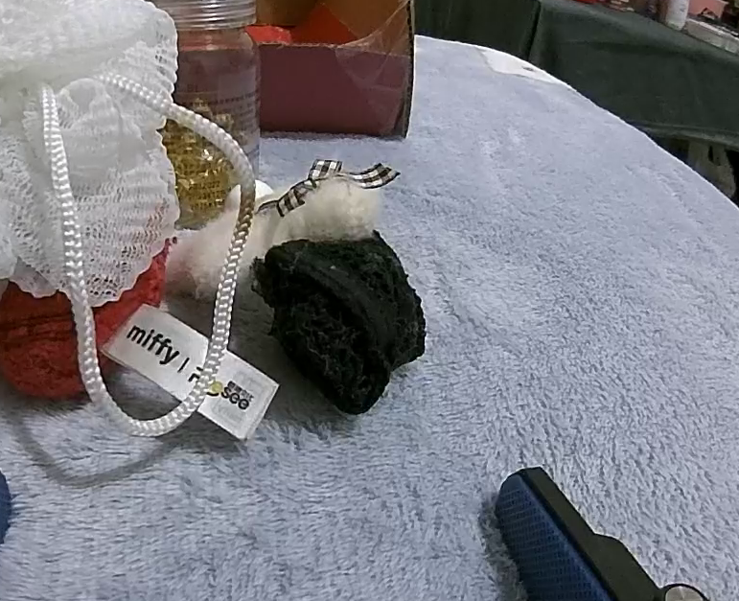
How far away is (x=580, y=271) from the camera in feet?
0.60

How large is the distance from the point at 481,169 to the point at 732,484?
0.16 meters

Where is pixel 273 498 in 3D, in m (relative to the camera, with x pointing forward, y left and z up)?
(0.099, 0.016, -0.035)

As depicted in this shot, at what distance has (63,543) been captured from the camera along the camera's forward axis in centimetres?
8.3

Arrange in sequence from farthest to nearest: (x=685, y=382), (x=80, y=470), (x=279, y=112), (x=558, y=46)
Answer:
(x=558, y=46), (x=279, y=112), (x=685, y=382), (x=80, y=470)

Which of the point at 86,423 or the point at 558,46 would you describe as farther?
the point at 558,46

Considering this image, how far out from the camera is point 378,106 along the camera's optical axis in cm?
25.4

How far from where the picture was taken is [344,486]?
0.10m

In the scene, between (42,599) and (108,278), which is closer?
(42,599)

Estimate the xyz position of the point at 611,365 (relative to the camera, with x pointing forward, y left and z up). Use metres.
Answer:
(0.146, -0.064, -0.017)

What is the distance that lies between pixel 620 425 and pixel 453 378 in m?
0.04

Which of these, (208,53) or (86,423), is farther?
(208,53)

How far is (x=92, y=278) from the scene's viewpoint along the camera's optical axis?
9.3 cm

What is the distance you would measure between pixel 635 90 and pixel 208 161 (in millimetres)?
916

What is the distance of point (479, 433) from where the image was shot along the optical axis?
4.73 inches

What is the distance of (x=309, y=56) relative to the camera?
227mm

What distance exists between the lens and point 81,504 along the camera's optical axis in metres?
0.09

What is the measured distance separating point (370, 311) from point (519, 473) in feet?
0.14

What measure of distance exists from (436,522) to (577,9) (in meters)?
0.90

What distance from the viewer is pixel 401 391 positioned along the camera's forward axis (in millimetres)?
127

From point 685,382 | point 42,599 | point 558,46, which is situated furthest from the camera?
point 558,46

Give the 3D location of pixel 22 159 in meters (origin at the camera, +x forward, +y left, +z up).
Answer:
(0.085, 0.057, 0.024)

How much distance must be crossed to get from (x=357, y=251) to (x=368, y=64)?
142mm
